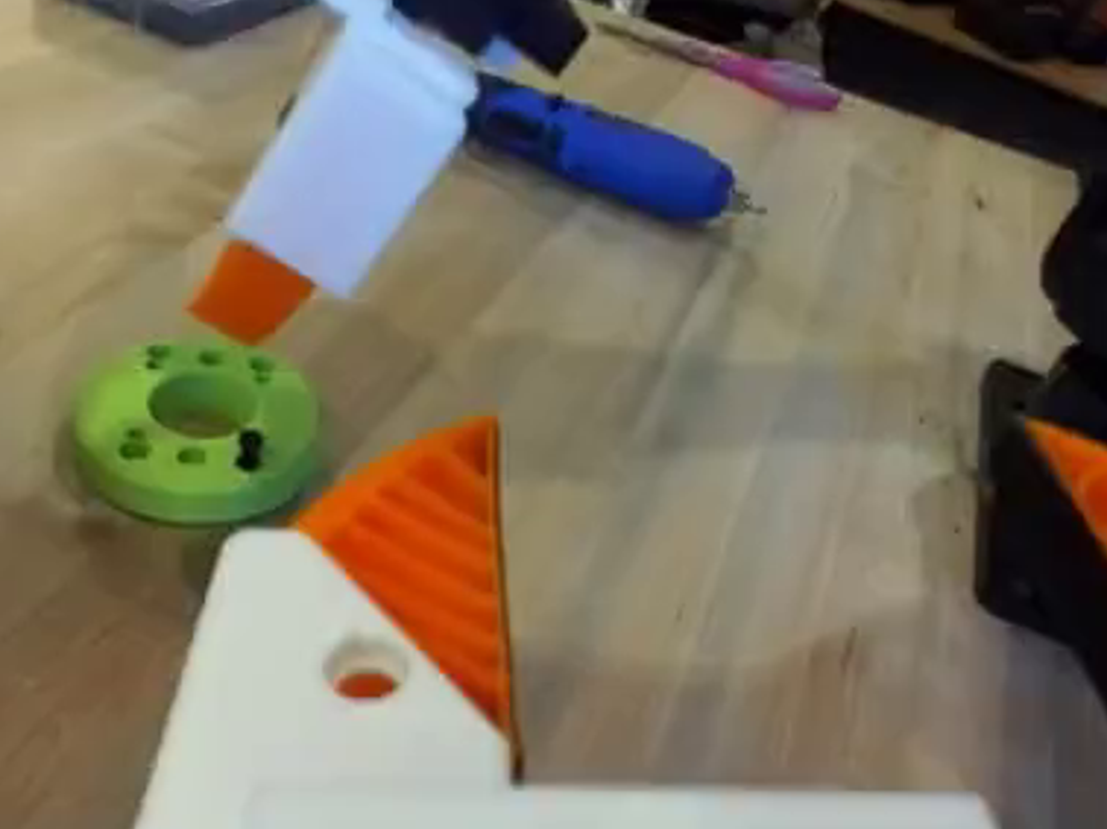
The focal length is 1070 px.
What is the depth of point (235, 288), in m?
0.302
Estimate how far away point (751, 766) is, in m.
0.342
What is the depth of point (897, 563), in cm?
43.6
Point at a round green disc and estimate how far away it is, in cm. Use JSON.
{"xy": [194, 414], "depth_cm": 40.7}
